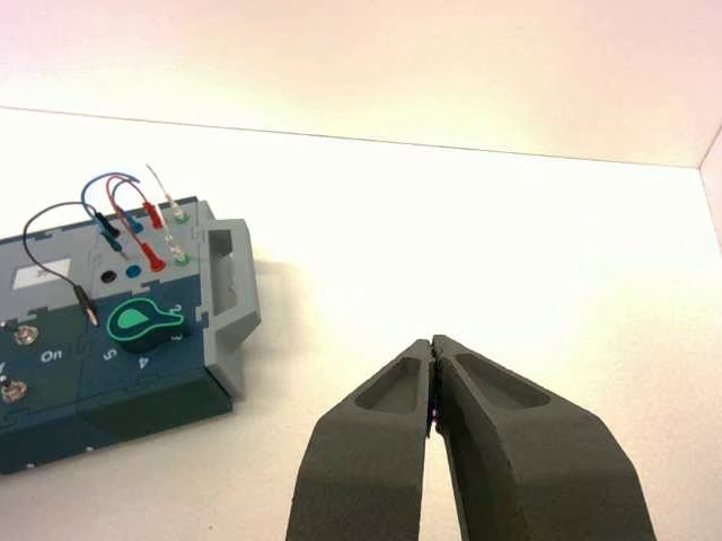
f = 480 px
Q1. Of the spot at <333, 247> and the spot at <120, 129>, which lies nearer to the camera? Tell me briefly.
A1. The spot at <333, 247> is nearer the lens.

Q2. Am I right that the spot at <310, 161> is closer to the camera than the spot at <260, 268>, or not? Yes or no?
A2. no

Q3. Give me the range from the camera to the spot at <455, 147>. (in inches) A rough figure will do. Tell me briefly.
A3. About 25 inches.

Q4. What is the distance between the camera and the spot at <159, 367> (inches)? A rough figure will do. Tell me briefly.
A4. 16 inches from the camera.

